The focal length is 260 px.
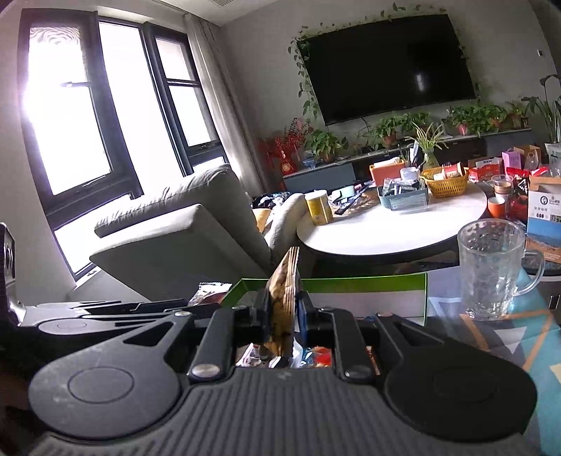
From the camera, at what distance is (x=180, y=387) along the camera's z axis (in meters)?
0.048

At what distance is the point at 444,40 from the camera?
1.605 metres

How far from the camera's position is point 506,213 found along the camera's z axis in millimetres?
621

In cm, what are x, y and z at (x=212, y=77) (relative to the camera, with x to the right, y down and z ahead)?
(-67.1, -148.1, 210.0)

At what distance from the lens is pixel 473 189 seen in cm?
80.1

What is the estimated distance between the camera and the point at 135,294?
122.8 centimetres

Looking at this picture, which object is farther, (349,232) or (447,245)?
(349,232)

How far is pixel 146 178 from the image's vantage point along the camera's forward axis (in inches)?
62.70

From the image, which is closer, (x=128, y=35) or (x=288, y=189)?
(x=128, y=35)

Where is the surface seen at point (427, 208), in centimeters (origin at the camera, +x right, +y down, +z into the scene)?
(49.3, -8.5, 79.3)

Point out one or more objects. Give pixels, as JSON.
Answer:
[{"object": "brown nut-snack packet", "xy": [286, 298]}]

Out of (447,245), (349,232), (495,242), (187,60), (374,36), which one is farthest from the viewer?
(187,60)

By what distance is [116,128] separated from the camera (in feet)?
4.241

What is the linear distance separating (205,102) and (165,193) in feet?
6.579

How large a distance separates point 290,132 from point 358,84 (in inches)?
32.71

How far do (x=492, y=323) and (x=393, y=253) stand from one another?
0.420 meters

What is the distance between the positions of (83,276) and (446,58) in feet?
10.638

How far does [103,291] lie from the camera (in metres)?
1.039
